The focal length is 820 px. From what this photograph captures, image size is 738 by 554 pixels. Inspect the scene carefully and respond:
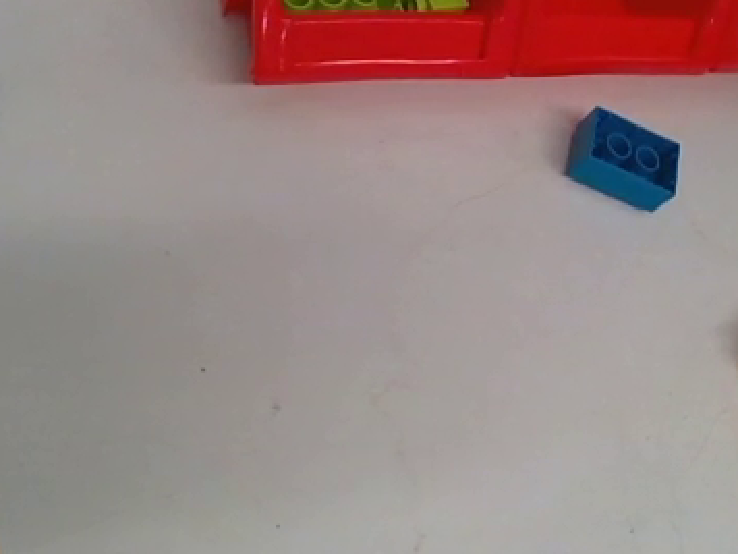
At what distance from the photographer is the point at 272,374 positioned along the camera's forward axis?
0.313 m

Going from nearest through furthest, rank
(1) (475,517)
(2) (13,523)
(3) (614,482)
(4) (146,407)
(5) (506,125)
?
(2) (13,523)
(4) (146,407)
(1) (475,517)
(3) (614,482)
(5) (506,125)

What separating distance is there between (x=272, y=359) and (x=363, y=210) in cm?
7.8

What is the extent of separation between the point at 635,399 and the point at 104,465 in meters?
0.222

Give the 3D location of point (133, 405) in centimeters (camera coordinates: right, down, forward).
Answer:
(-8.4, 4.5, 29.4)

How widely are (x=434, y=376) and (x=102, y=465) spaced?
5.13 inches

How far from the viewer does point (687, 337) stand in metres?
0.381

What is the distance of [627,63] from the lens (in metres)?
0.391

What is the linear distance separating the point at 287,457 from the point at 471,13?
0.202 metres

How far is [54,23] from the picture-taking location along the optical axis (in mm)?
338

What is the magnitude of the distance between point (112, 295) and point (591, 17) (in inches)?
9.62

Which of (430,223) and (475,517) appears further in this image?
(430,223)

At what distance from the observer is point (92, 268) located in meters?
0.306

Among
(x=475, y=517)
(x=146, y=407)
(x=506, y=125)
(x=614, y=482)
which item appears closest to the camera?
(x=146, y=407)

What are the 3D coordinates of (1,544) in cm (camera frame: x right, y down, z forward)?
(-11.8, 8.5, 26.6)

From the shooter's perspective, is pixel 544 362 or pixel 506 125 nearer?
pixel 544 362

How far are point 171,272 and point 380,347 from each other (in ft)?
0.287

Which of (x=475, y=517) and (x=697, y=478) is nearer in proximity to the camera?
(x=475, y=517)

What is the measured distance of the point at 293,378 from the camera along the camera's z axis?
0.315 meters

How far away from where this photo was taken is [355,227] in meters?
0.348

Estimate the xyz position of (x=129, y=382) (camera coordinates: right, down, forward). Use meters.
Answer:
(-0.086, 0.038, 0.296)

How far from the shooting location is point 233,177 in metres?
0.338

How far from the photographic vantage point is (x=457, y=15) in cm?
34.6
